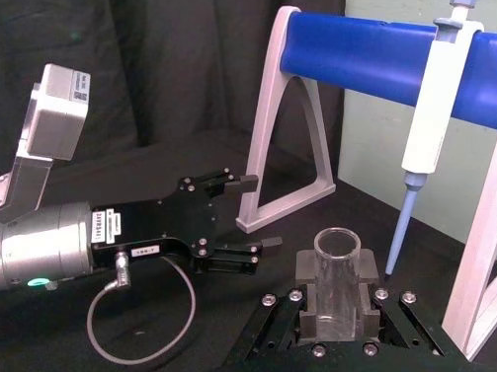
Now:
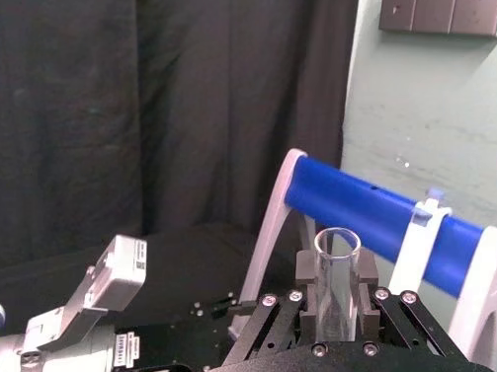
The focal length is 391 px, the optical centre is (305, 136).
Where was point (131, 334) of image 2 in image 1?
[111, 210]
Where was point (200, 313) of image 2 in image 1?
[191, 188]
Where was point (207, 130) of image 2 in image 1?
[193, 25]
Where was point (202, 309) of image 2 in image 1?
[193, 184]
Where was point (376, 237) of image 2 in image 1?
[389, 80]
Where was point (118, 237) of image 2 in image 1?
[46, 66]
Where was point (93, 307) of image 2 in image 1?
[30, 155]
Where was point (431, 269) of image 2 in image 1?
[462, 102]
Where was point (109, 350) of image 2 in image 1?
[81, 224]
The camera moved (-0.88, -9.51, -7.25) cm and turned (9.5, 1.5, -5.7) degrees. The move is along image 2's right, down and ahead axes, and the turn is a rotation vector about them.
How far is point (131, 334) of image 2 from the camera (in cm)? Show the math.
Same point in image 1: (111, 210)
Lens distortion: small
Without the rotation = (111, 210) rotated by (-9.5, -1.5, 5.7) degrees = (79, 260)
Disparity in y = 260 - 334 = -74 px
Pixels from centre = 260 - 136 = 124 px
Depth = (focal length × move down - pixels from centre × move ahead) / disparity = (391 × (-9.51) - 124 × (-7.25)) / (-74) = (-3718.41 - (-899)) / (-74) = -2819.41 / (-74) = 38.1 cm
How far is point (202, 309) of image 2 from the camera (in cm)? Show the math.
Same point in image 1: (193, 184)
Lens distortion: small
Without the rotation = (193, 184) rotated by (-9.5, -1.5, 5.7) degrees = (170, 240)
Disparity in y = 240 - 309 = -69 px
Pixels from centre = 240 - 136 = 104 px
Depth = (focal length × move down - pixels from centre × move ahead) / disparity = (391 × (-9.51) - 104 × (-7.25)) / (-69) = (-3718.41 - (-754)) / (-69) = -2964.41 / (-69) = 43.0 cm
